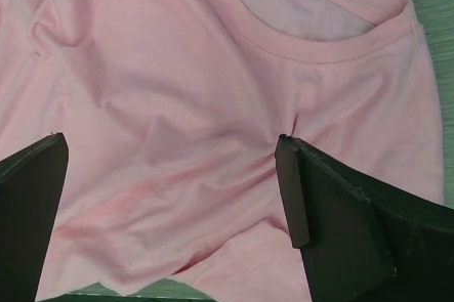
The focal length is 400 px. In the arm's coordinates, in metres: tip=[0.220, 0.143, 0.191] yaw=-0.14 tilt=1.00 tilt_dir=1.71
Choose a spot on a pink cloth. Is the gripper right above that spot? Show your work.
Pink cloth: pixel (117, 9)
Spot straight below the gripper: (263, 139)
Gap right in the image ≈ -0.129 m
Gap up in the image ≈ 0.115 m
Image right, in the arm's axes = (cos(yaw), sin(yaw)) = (cos(-0.14), sin(-0.14)) = (0.990, -0.140)
Image up, in the arm's axes = (-sin(yaw), cos(yaw)) = (0.140, 0.990)
Move = gap right * image right + gap up * image up = -0.129 * (0.990, -0.140) + 0.115 * (0.140, 0.990) = (-0.112, 0.132) m
Target = tip + move = (0.220, 0.143) + (-0.112, 0.132) = (0.108, 0.275) m
Distance to move = sqrt((-0.112)^2 + 0.132^2) = 0.173 m
Lined up (within 0.02 m)? 0.173 >= 0.02, so no
